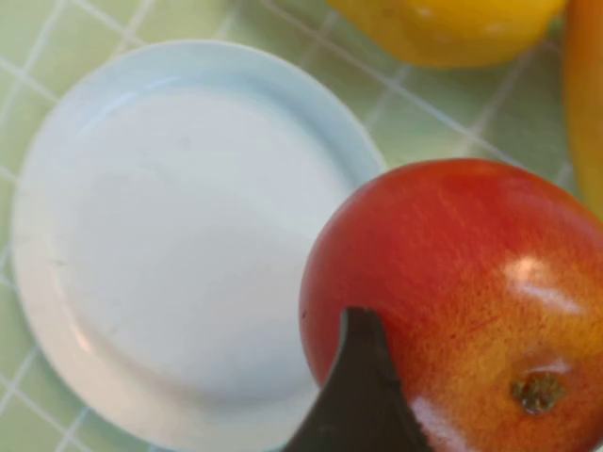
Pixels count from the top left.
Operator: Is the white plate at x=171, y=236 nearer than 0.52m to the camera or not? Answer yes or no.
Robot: Yes
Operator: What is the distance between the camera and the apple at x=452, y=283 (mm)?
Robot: Close to 114mm.
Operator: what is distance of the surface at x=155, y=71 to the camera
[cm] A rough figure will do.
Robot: 26cm or so.
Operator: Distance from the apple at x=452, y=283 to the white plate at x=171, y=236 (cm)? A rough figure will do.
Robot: 19cm or so.
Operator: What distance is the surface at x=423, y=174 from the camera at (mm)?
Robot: Estimated at 132mm.
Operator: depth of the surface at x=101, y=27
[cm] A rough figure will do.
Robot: I'd say 29cm.
